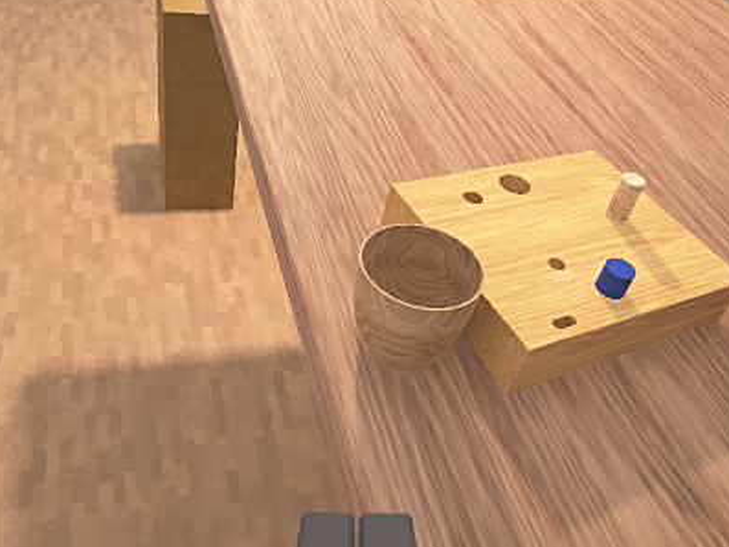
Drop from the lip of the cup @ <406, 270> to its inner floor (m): 0.059 meters
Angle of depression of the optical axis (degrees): 41°
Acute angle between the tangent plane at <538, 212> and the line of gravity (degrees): 90°
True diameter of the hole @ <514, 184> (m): 0.024 meters
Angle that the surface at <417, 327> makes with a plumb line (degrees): 4°
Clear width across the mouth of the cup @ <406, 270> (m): 0.069 meters
